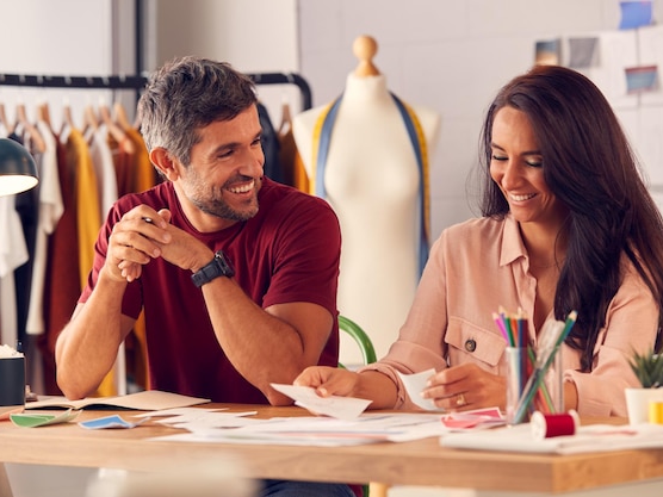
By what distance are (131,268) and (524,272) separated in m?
0.71

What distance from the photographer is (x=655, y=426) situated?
2.16 m

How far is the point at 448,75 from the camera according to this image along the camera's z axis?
19.5ft

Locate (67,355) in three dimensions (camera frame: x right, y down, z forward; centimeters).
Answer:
(-50, 20, 337)

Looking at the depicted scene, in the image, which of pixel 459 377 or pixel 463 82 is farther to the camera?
pixel 463 82

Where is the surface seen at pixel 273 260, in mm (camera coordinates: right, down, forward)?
(-110, 23, 3391)

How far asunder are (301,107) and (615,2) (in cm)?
105

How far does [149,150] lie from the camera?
11.9ft

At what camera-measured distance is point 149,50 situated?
6.86 meters

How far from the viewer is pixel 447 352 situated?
11.0 feet

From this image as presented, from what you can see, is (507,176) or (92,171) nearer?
(507,176)

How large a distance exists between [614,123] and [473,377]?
2.55 ft

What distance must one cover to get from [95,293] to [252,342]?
350mm

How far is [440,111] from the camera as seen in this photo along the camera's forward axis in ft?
19.6

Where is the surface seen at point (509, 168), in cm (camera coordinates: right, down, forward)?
(31, -14, 313)

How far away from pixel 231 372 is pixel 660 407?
1250mm

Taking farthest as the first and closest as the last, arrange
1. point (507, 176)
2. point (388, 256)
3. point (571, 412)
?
point (388, 256)
point (507, 176)
point (571, 412)

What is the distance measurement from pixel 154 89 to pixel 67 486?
31.1 inches

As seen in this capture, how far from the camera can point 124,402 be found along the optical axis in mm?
2926

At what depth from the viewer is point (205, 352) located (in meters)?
3.37

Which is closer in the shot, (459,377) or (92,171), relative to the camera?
(459,377)

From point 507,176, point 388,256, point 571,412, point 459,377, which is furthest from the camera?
point 388,256

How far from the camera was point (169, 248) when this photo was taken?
3.20m
